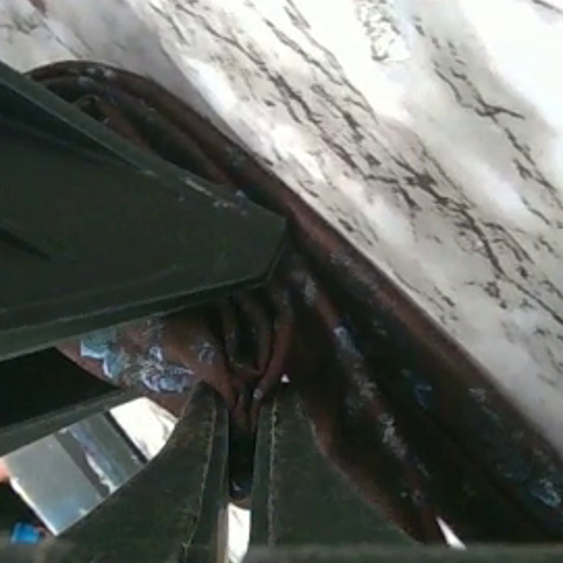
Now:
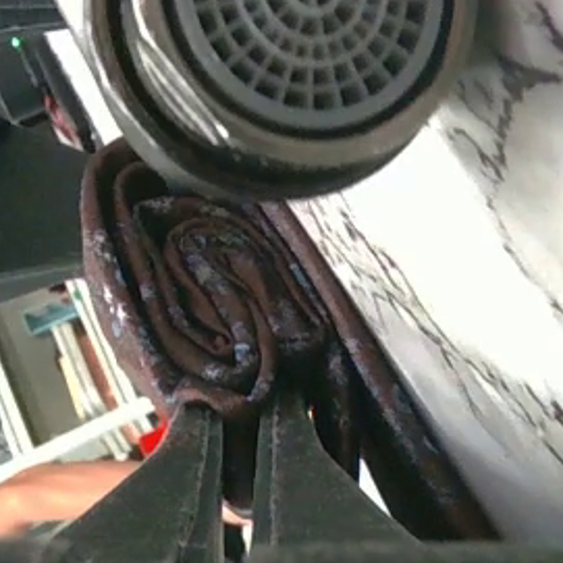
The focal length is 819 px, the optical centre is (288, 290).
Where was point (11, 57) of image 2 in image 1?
out of view
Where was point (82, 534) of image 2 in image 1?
on the gripper
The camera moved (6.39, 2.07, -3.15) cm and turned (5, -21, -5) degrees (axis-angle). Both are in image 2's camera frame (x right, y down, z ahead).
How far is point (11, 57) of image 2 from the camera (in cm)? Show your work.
Same point in image 1: out of view, so can't triangulate
Depth: about 59.0 cm
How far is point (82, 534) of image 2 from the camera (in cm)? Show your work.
Same point in image 1: it moves with the camera, so can't triangulate
Depth: about 8.0 cm
